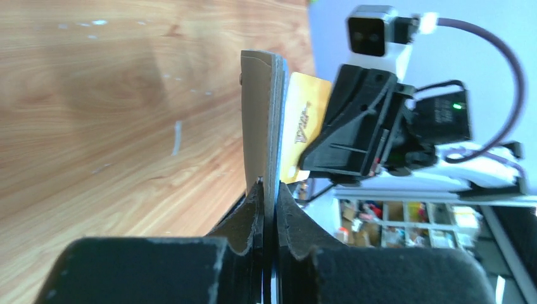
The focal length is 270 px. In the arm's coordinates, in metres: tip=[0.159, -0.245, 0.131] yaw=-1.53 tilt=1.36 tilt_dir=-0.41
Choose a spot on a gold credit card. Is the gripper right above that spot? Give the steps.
Gold credit card: pixel (308, 88)
Where the gripper would land: (119, 189)
Offset right in the picture ~ 0.048 m
Offset up in the picture ~ 0.074 m
Picture right, in the arm's axes = (cos(yaw), sin(yaw)) = (cos(-1.53), sin(-1.53)) = (0.041, -0.999)
Picture up, in the arm's axes = (-sin(yaw), cos(yaw)) = (0.999, 0.041)
Move = offset right * picture right + offset up * picture up = 0.048 * (0.041, -0.999) + 0.074 * (0.999, 0.041) = (0.076, -0.045) m
New position = tip + move = (0.159, -0.245) + (0.076, -0.045) = (0.235, -0.290) m
Length of the move = sqrt(0.076**2 + (-0.045)**2) = 0.088 m
Lined up (within 0.02 m)? 0.088 >= 0.02, so no
